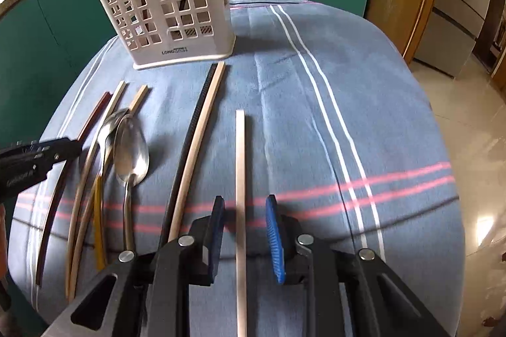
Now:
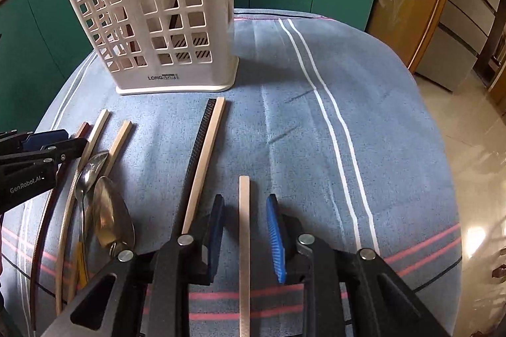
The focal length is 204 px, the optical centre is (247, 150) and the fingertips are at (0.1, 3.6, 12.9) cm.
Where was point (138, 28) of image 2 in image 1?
[154, 12]
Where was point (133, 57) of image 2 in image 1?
[150, 35]
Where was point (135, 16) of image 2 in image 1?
[152, 2]
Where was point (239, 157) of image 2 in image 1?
[236, 100]
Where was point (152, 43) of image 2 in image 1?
[166, 23]
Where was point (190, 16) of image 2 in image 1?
[195, 0]
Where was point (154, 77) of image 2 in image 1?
[167, 52]
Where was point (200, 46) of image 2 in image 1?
[204, 22]
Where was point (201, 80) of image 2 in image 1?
[205, 50]
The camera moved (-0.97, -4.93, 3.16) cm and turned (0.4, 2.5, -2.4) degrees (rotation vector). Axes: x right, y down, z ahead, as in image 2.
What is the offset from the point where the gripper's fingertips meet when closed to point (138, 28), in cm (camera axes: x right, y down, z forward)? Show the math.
In image 1: (154, 12)
Lens distortion: too large to triangulate
Depth ≈ 12.2 cm
Right of the camera ≈ -8.6 cm
Down from the camera ≈ -9.6 cm
From the fingertips = (right, down, depth) − fingertips = (-8.6, -9.6, 12.2) − (0.1, 3.6, 12.9) = (-8.7, -13.2, -0.7) cm
Between the fingers? no
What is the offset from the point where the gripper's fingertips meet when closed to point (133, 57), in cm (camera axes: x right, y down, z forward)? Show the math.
In image 1: (150, 35)
Lens distortion: too large to triangulate
Depth ≈ 14.9 cm
Right of the camera ≈ -10.3 cm
Down from the camera ≈ -8.5 cm
From the fingertips = (right, down, depth) − fingertips = (-10.3, -8.5, 14.9) − (0.1, 3.6, 12.9) = (-10.4, -12.1, 2.0) cm
Between the fingers? no
